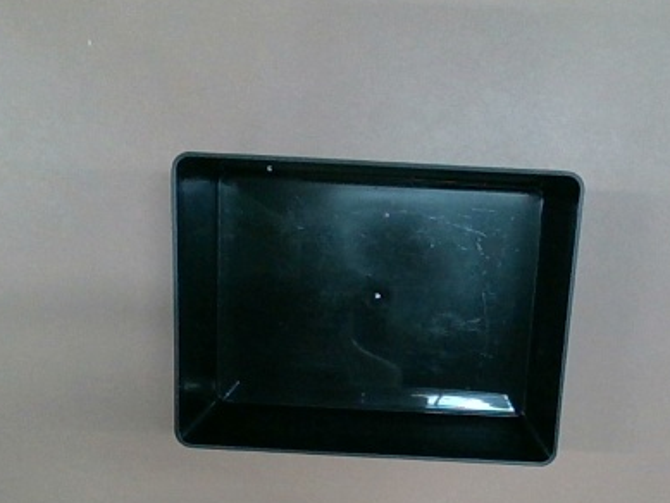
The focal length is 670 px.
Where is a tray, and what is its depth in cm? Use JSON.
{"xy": [372, 307], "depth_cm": 64.1}
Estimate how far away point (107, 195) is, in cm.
62.7
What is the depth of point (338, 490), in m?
0.68
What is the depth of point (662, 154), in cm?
60.5
